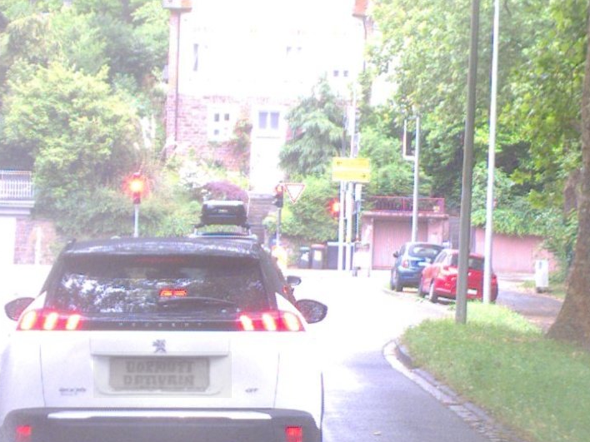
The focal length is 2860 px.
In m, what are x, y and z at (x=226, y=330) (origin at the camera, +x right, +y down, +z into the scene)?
(-0.35, 0.55, 14.51)

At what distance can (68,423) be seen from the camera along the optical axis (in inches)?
567

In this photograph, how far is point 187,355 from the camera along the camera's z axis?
14479 millimetres

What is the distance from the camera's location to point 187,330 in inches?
571

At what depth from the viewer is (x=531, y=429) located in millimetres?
22924

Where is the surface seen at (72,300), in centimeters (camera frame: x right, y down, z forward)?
(-113, 40, 1452)

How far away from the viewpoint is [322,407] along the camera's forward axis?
14.6m

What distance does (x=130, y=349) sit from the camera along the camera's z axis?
14474 millimetres

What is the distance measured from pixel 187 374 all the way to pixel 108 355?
1.35 ft

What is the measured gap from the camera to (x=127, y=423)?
14397 mm

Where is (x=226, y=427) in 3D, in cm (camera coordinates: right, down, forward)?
(-35, 104, 1445)

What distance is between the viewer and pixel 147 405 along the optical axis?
47.5 feet

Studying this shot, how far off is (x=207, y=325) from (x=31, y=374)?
3.05 ft

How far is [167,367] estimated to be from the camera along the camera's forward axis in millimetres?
14401
